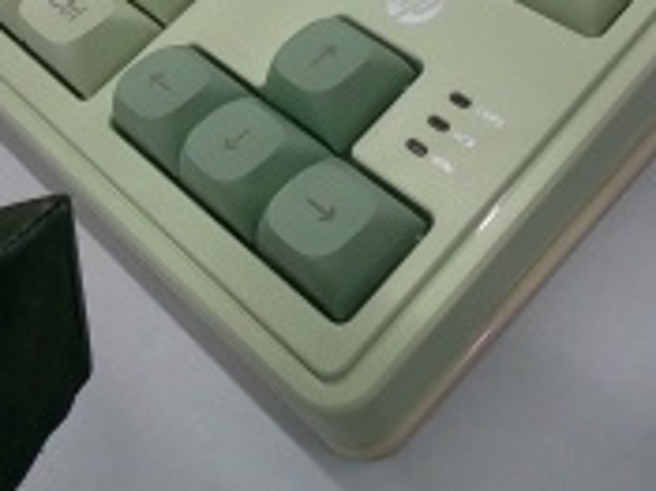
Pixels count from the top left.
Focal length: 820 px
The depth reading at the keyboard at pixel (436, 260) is 4.4 inches.
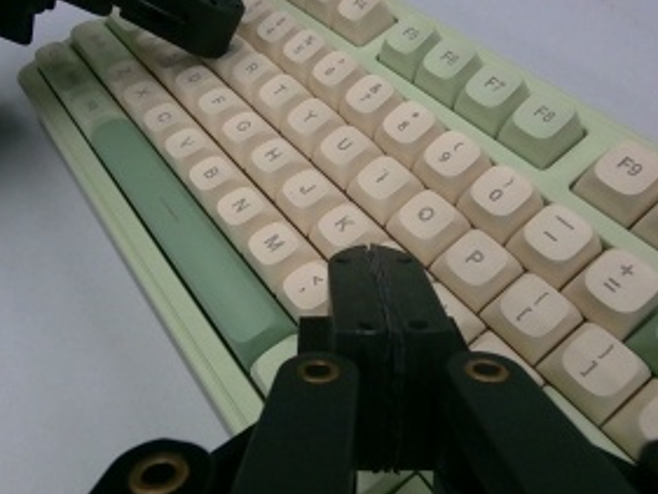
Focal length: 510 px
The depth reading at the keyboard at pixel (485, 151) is 6.1 inches.
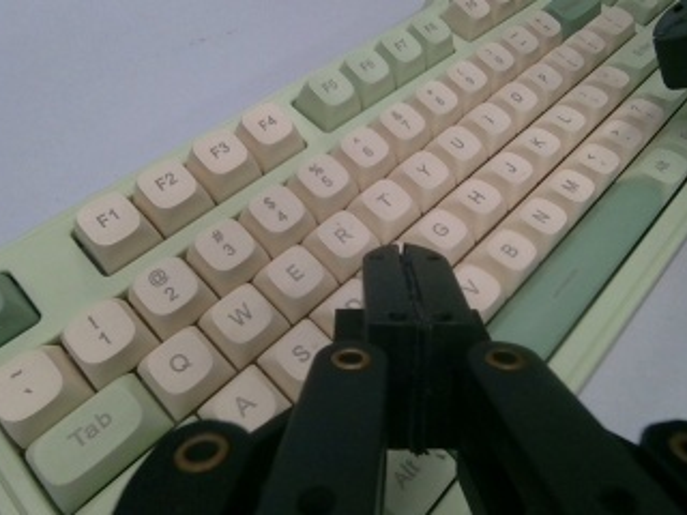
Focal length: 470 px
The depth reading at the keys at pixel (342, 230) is 5.5 inches.
